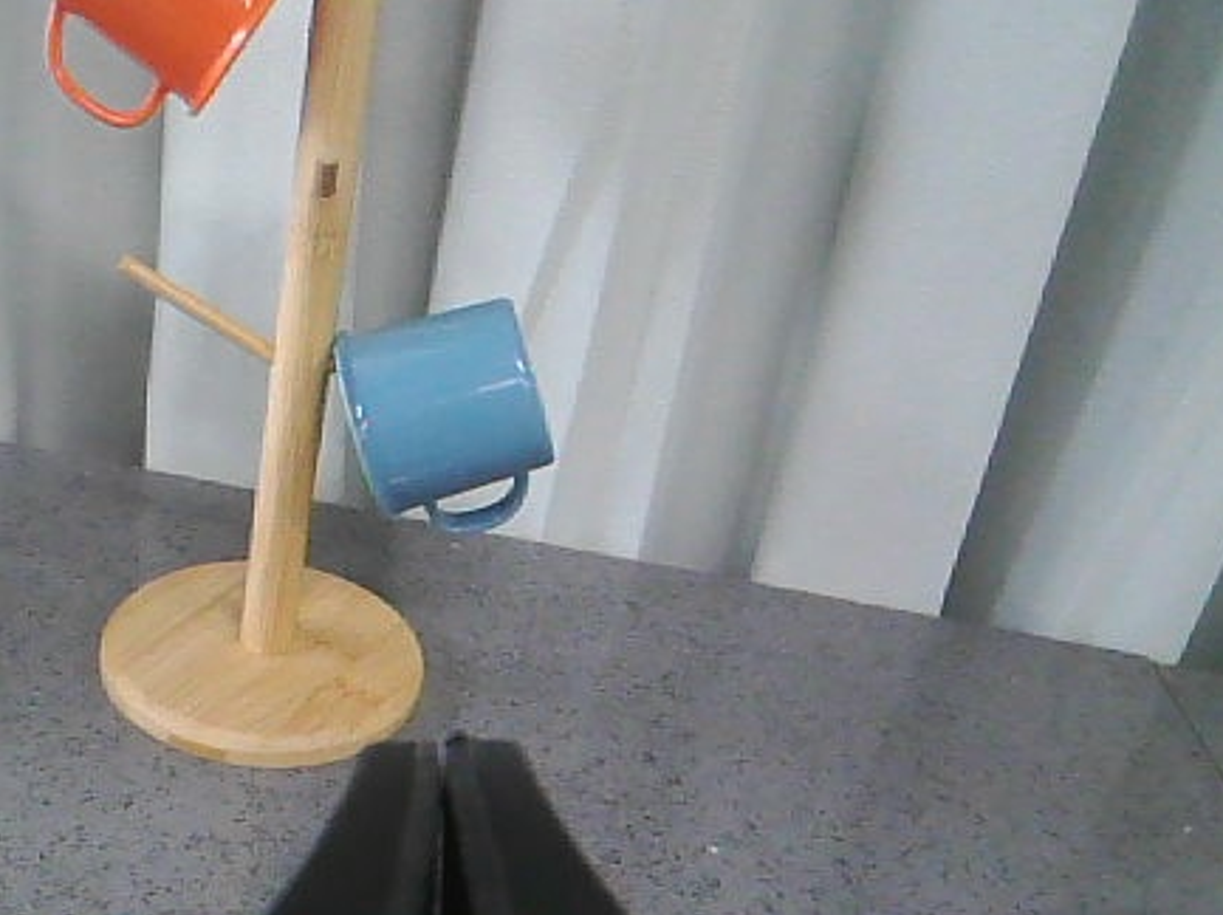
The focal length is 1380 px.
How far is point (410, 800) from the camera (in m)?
0.10
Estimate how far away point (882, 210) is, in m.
0.61
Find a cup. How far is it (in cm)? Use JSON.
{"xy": [442, 396], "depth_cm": 48.9}
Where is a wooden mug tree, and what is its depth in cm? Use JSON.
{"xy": [261, 659], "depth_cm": 55.6}
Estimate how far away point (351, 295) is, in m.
0.68
